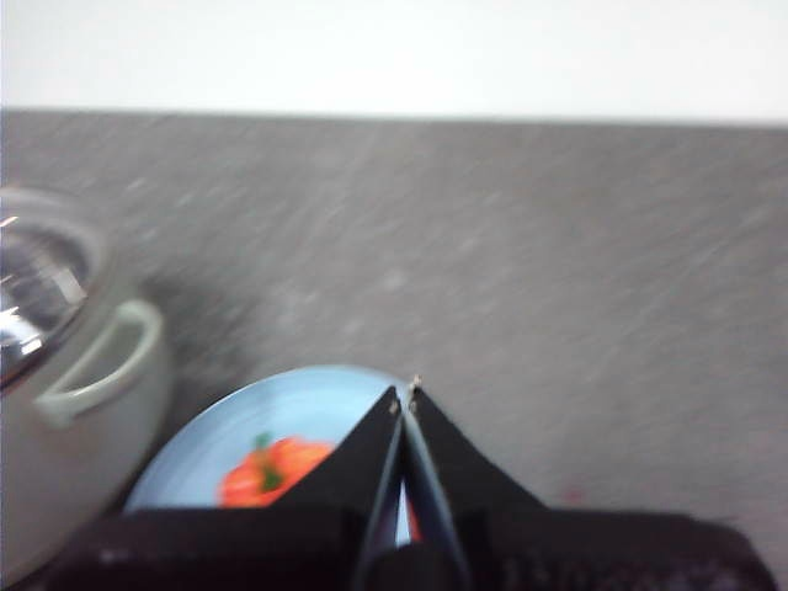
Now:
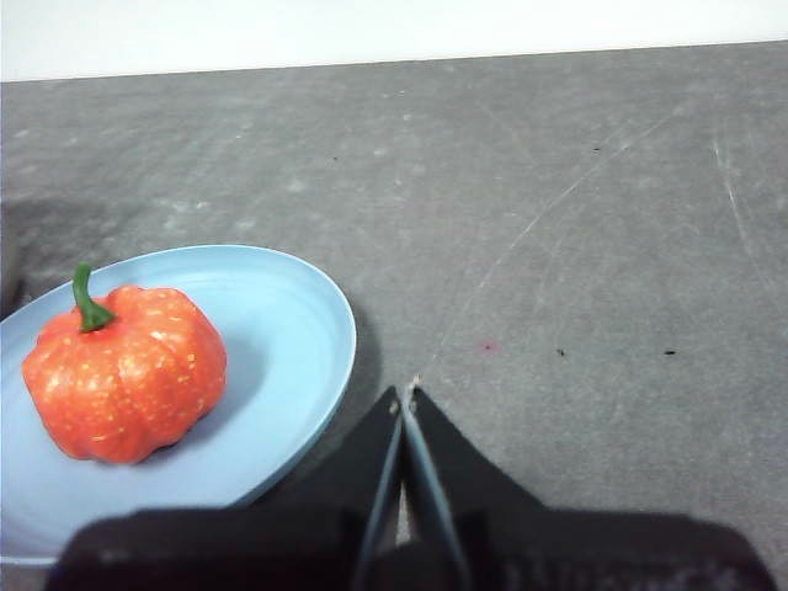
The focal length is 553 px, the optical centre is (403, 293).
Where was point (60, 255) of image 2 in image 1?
[195, 347]
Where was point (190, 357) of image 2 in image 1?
hidden
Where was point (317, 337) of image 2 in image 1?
hidden
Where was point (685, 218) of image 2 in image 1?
[753, 364]
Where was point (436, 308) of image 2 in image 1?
[527, 446]
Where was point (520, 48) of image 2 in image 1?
[600, 113]
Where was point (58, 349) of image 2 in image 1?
hidden
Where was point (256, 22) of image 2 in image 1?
[347, 74]
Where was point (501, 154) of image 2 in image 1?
[582, 260]
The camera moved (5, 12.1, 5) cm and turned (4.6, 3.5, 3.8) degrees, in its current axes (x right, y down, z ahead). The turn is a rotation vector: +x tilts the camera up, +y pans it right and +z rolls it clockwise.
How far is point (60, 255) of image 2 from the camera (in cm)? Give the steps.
Match in image 1: (195, 347)
Lens distortion: small
With the camera's turn undone = (195, 347) rotated by (-4.6, -3.5, -3.8) degrees = (158, 410)
Parallax in y = 410 - 255 = 155 px
Pixels from centre = 410 - 293 = 117 px
Depth = (focal length · move down - pixels from centre · move ahead) / parallax = (553 · 12.1 - 117 · 5) / 155 = (6691.3 - 585) / 155 = 6106.3 / 155 = 39.4 cm
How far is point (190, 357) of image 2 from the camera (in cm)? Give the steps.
Match in image 1: hidden, so can't triangulate
Estimated depth ≈ 24.1 cm
